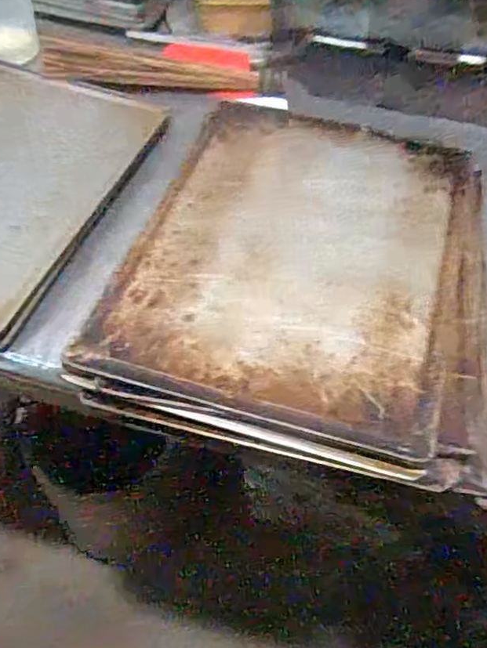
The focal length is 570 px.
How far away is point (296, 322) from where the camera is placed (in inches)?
21.75

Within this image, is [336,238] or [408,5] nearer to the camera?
[336,238]

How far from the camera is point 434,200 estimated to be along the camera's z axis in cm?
66.2

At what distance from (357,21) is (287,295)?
46.9 cm

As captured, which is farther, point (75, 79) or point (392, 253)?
point (75, 79)

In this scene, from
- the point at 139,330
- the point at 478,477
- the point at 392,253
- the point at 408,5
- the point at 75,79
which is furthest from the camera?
the point at 75,79

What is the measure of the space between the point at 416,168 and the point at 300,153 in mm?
136

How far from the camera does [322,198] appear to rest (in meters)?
0.66

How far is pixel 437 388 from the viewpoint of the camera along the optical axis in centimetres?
49.4

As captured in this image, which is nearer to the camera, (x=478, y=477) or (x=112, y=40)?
(x=478, y=477)

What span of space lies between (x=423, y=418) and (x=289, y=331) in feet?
0.48

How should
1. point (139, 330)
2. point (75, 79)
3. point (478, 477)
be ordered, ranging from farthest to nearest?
1. point (75, 79)
2. point (139, 330)
3. point (478, 477)

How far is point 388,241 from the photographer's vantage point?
619 mm

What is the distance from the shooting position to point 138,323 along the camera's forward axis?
53.2 centimetres

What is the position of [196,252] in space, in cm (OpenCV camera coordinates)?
(-4.8, -7.1, 60.4)

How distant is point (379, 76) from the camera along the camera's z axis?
875 mm

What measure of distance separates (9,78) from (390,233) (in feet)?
2.03

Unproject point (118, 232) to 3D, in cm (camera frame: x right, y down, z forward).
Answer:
(-14.4, -10.2, 67.7)

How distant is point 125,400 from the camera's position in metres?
0.49

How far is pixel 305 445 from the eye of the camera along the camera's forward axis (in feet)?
1.57

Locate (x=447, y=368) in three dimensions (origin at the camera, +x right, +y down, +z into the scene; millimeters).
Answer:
(183, 42, 509)

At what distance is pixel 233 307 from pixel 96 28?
65.1 cm

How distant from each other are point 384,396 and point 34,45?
77.3 cm
